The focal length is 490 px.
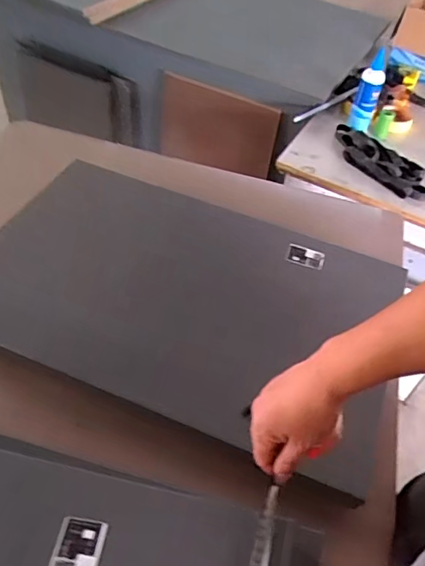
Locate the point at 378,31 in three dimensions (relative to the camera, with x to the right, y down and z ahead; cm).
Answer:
(52.4, -79.5, 150.2)

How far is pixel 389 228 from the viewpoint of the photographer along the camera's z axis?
3.526ft

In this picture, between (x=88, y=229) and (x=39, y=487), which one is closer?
(x=39, y=487)

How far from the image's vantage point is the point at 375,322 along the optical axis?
0.441m

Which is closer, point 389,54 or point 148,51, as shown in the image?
point 148,51

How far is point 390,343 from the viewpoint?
422 millimetres

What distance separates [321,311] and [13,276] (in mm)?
471

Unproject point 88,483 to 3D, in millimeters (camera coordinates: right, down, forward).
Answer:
(-139, 224, 562)

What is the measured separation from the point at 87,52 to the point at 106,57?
63 millimetres

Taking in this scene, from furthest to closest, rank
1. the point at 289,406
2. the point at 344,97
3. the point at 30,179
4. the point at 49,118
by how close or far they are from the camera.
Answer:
the point at 49,118 → the point at 344,97 → the point at 30,179 → the point at 289,406

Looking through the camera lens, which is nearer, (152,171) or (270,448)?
(270,448)

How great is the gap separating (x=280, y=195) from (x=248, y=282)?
0.346m

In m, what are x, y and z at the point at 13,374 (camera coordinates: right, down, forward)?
(-0.276, 0.126, 0.694)

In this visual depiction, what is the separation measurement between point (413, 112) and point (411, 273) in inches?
17.92

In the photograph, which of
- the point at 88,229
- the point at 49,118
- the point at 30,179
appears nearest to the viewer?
the point at 88,229

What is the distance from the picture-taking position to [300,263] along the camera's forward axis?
811 millimetres

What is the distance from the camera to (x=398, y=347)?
419 mm

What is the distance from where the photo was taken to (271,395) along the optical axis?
20.05 inches

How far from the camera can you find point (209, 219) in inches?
31.94

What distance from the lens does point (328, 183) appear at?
1.087 metres

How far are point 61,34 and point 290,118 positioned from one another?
0.719 meters

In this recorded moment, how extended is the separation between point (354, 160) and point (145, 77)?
66.8 cm

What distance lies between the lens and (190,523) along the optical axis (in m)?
0.570
